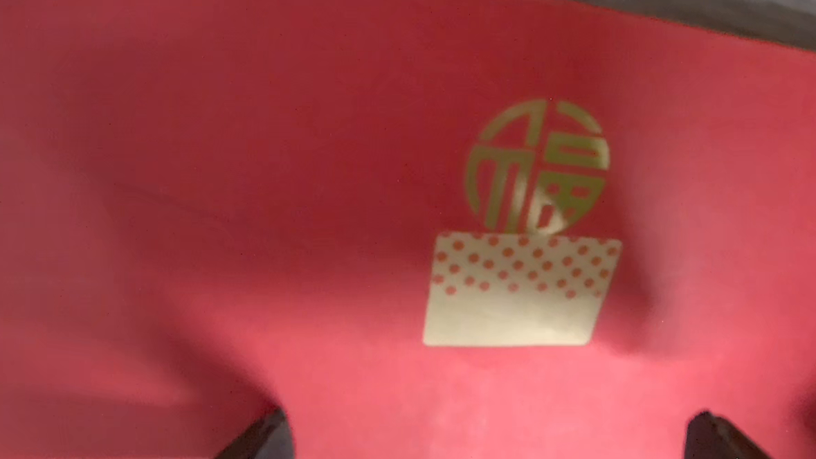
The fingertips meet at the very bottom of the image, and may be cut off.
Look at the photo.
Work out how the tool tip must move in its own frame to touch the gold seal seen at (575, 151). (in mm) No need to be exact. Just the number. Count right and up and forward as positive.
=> 16, 58, 10
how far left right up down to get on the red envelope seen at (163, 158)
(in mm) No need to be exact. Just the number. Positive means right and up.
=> -45, 61
